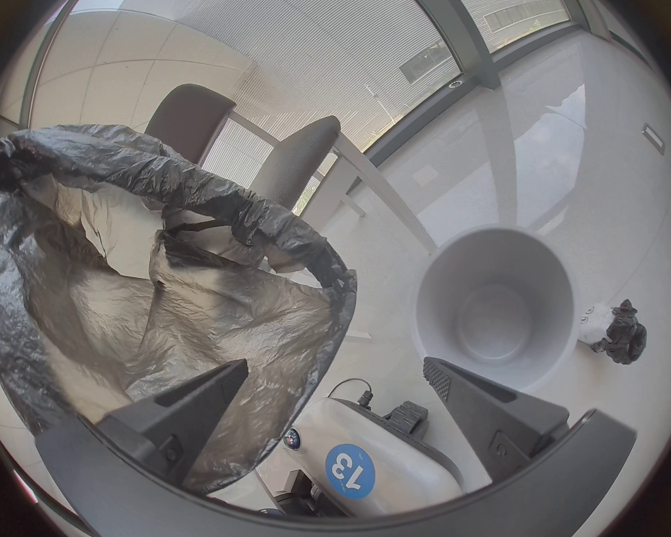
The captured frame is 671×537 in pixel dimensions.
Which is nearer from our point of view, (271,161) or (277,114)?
(271,161)

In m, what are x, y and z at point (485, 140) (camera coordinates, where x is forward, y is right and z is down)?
(0.448, 0.512, -0.433)

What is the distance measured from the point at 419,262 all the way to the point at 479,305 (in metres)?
0.210

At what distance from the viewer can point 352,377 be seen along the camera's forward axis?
1.806 ft

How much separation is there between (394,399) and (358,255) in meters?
0.498

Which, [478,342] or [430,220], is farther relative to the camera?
[430,220]

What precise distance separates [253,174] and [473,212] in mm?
899

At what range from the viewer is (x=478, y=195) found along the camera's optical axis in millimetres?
444

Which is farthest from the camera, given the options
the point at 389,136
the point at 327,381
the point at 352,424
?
the point at 389,136

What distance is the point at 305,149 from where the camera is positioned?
0.229 m

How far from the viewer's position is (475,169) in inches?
18.20

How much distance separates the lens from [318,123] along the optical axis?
0.748 ft

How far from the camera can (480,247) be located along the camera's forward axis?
24.3 cm

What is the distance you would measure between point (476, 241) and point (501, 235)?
38 mm

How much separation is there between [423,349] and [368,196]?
702 millimetres

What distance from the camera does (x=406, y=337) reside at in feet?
1.582

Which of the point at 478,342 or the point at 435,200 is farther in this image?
the point at 435,200

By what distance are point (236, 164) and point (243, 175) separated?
0.064m

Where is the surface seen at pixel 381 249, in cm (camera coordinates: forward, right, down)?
(64.5, 16.1, -6.7)

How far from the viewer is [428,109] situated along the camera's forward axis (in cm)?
59.6

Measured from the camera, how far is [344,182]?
28.6 centimetres

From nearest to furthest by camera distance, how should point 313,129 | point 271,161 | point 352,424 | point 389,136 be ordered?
point 313,129 → point 352,424 → point 271,161 → point 389,136

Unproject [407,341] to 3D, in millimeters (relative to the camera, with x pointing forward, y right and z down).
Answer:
(477, 200, 200)
